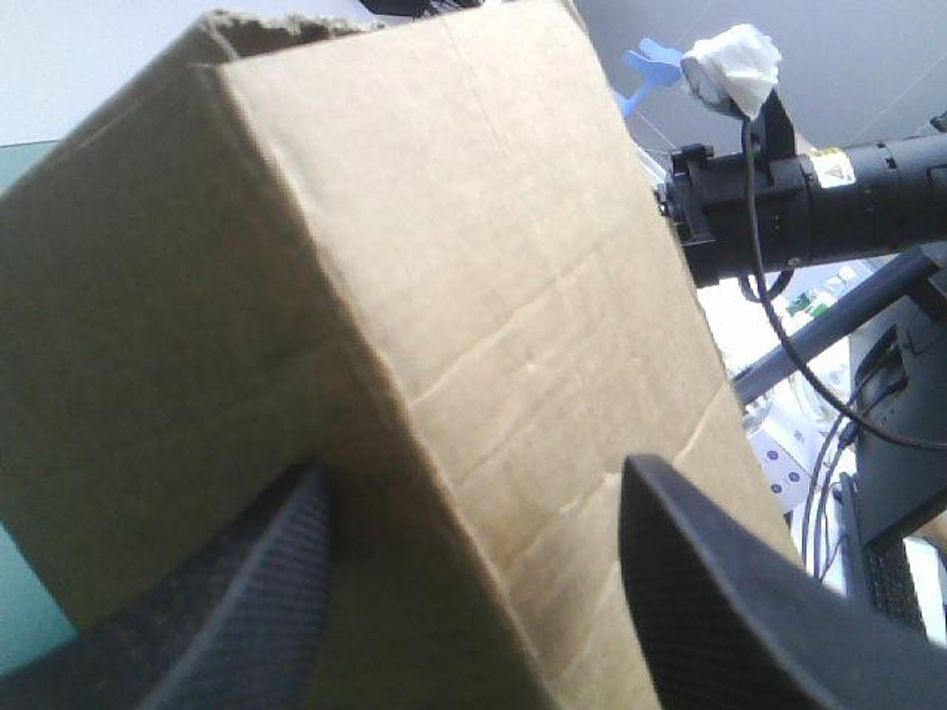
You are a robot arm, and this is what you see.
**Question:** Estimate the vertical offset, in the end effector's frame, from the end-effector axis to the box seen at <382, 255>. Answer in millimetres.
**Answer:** Go 41 millimetres up.

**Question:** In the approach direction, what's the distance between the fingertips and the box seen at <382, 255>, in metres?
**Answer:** Approximately 0.010 metres.

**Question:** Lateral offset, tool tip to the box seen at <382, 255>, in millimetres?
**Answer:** Probably 15 millimetres left.

